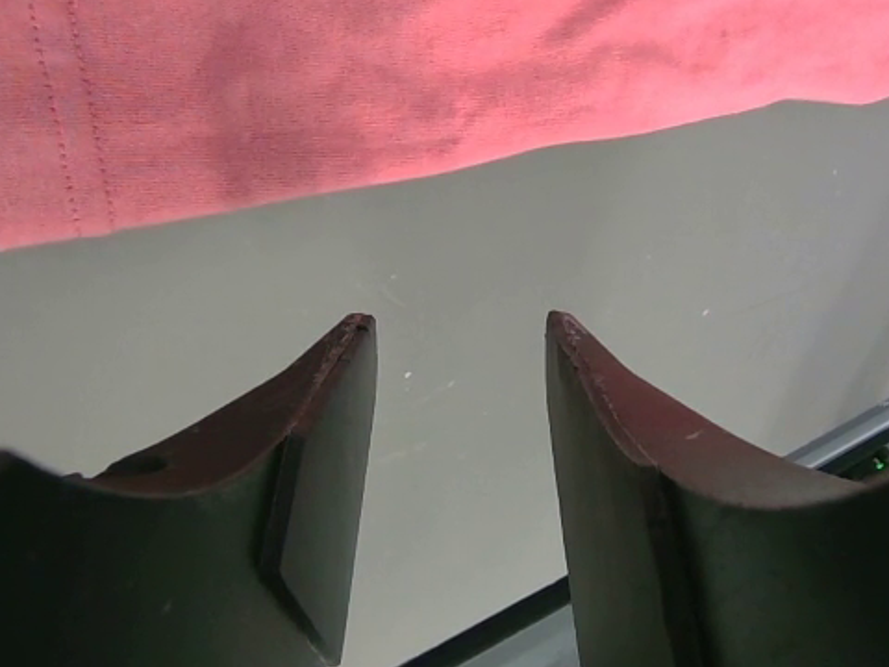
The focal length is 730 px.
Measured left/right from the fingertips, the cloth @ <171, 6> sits 5 centimeters to the left.
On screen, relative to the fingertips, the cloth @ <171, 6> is higher.
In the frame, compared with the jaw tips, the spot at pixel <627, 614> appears lower.
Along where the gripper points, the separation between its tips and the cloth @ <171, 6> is 4 centimeters.
